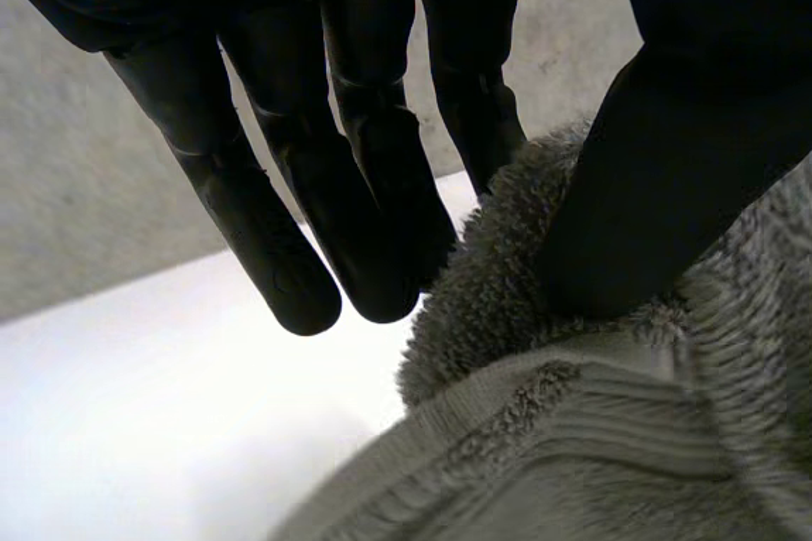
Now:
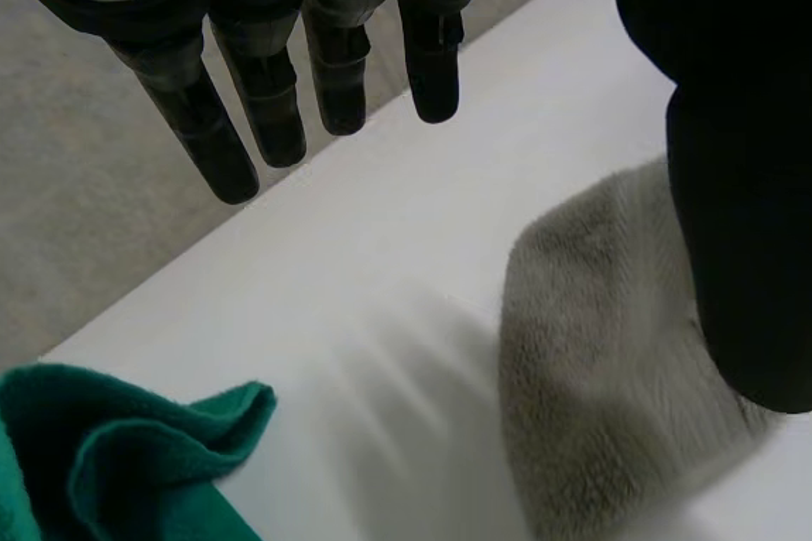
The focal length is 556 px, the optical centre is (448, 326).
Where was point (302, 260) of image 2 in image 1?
[106, 380]
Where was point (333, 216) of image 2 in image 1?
[160, 340]
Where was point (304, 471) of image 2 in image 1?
out of view
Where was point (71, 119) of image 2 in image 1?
out of view
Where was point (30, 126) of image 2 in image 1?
out of view
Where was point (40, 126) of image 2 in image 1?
out of view
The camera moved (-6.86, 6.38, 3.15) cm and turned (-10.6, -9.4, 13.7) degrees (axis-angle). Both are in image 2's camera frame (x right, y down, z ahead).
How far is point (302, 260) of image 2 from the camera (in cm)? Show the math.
Same point in image 1: (106, 380)
Lens distortion: small
With the camera's turn undone = (106, 380) rotated by (10.6, 9.4, -13.7) degrees = (232, 340)
Parallax in y = 340 - 260 = 80 px
Pixels from centre = 340 - 326 = 14 px
Depth = (focal length × move down - pixels from centre × move ahead) / parallax = (556 × 6.38 - 14 × 3.15) / 80 = (3547.28 - 44.1) / 80 = 3503.18 / 80 = 43.8 cm
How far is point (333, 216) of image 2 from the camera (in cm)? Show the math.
Same point in image 1: (160, 340)
Lens distortion: small
With the camera's turn undone = (160, 340) rotated by (10.6, 9.4, -13.7) degrees = (265, 293)
Parallax in y = 293 - 216 = 77 px
Pixels from centre = 293 - 326 = -33 px
Depth = (focal length × move down - pixels from centre × move ahead) / parallax = (556 × 6.38 - (-33) × 3.15) / 77 = (3547.28 - (-103.95)) / 77 = 3651.23 / 77 = 47.4 cm
